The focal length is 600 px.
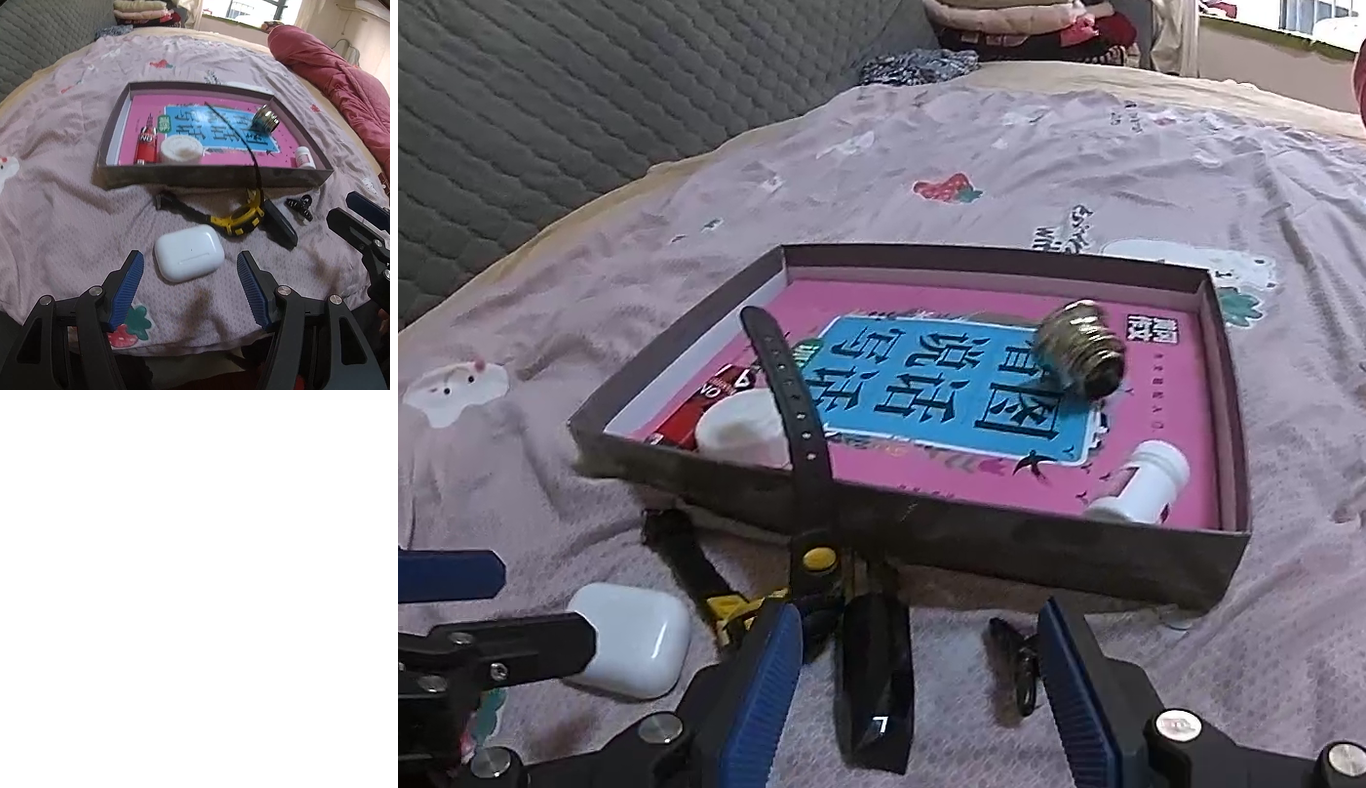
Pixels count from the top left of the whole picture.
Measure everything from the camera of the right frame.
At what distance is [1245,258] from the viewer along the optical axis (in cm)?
42.2

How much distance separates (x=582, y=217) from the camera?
0.719 m

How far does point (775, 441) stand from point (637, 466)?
0.068 m

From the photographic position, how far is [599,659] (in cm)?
18.9

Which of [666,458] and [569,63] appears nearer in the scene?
[666,458]

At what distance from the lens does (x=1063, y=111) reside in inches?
32.81

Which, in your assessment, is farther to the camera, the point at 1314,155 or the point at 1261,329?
the point at 1314,155

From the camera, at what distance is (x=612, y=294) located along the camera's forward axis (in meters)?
0.452

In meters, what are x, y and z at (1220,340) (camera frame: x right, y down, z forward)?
(0.173, -0.031, 0.273)

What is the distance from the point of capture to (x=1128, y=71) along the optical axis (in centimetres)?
143.7

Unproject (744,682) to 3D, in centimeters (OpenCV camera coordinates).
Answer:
(-2.3, 4.6, 8.7)

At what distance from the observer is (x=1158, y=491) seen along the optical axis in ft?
0.624

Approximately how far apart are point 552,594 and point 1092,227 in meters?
0.479

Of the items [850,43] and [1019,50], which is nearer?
[850,43]

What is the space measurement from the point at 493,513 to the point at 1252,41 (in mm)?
3106

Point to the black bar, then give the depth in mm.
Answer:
(874, 676), 174 mm

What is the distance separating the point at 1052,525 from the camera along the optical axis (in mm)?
185

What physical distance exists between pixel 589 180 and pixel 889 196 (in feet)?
1.624
